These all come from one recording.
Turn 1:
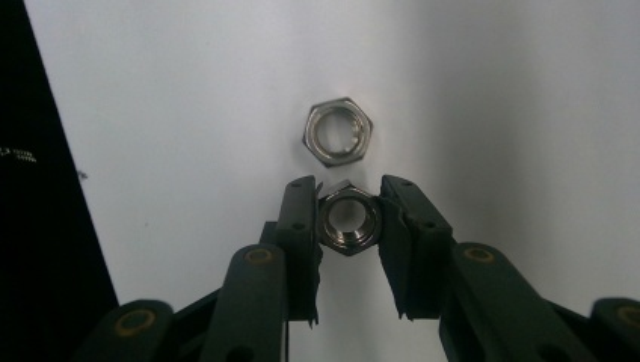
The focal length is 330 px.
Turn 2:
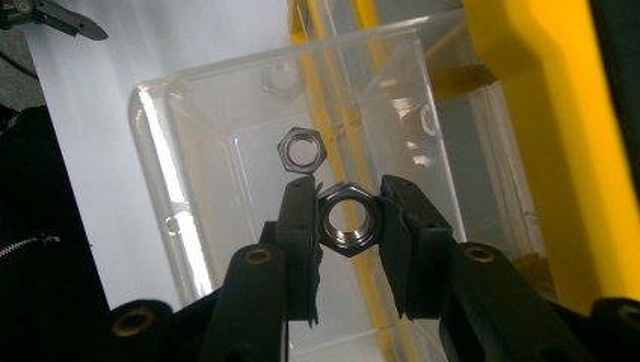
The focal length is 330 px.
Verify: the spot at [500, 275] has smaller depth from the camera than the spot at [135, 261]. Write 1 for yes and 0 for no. 1
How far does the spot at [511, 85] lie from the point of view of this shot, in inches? 3.2 in
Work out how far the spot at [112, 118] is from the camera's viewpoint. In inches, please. 13.9 in
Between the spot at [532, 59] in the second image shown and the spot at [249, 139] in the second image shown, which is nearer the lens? the spot at [532, 59] in the second image shown
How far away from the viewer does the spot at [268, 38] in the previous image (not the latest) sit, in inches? 4.3 in
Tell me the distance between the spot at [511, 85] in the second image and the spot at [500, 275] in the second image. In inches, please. 1.9 in
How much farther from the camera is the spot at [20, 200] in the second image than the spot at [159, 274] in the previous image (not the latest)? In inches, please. 9.9 in
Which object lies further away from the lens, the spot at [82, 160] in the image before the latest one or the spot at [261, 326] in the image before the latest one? the spot at [82, 160] in the image before the latest one
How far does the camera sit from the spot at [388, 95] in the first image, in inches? 4.5 in
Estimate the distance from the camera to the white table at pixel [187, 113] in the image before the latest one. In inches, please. 4.5 in
